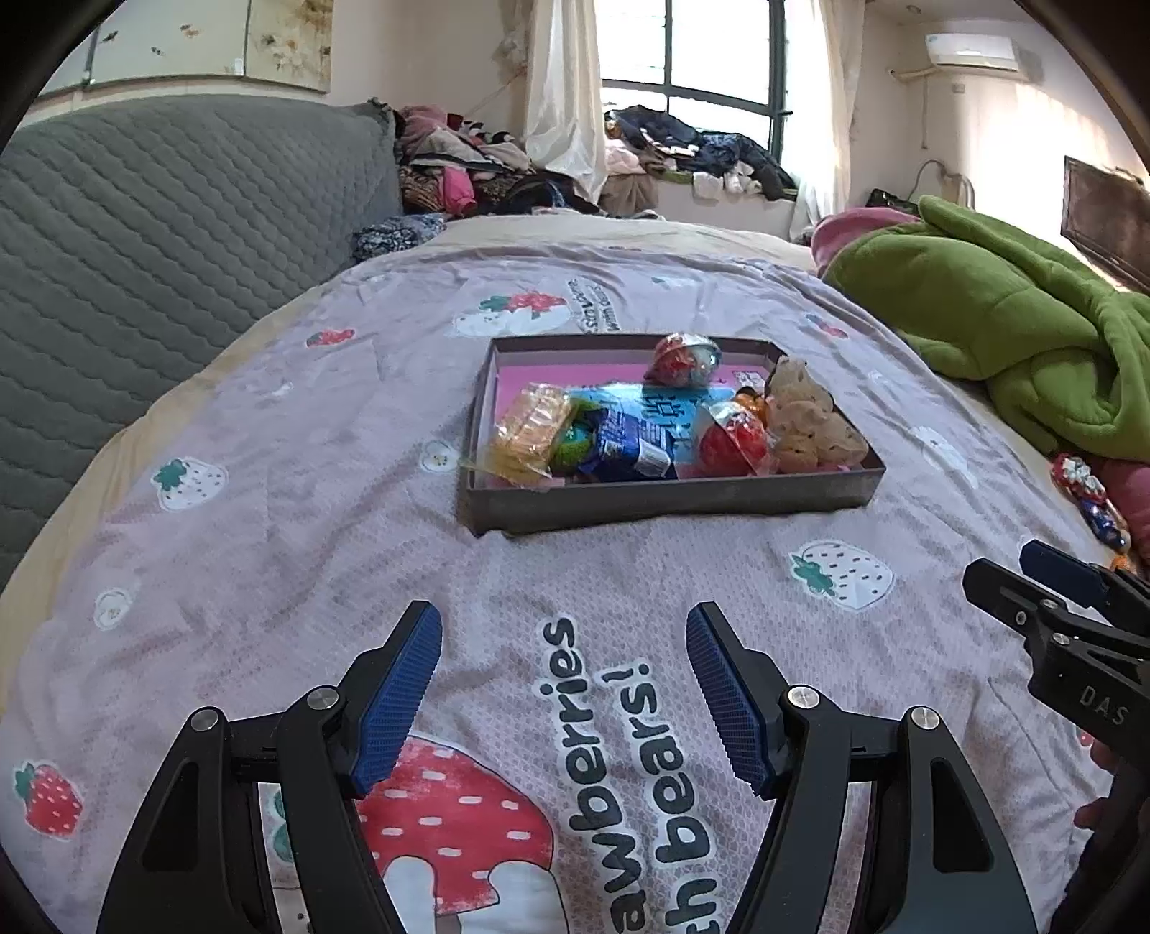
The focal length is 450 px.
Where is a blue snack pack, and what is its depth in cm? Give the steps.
Pixel: (632, 449)
Edge pixels: (594, 438), (673, 471)
Size in the image = √((673 − 594)² + (471 − 438)²) = 86 px
True size ≈ 5.4 cm
Distance = focal length × true size / size in the image = 450 × 5.4 / 86 = 28.3 cm
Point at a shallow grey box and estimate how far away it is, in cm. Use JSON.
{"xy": [493, 504], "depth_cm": 25.7}
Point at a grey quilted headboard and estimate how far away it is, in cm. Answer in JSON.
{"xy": [261, 179], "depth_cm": 59.3}
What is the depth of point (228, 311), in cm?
57.6
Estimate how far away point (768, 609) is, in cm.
21.5
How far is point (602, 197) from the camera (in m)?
2.134
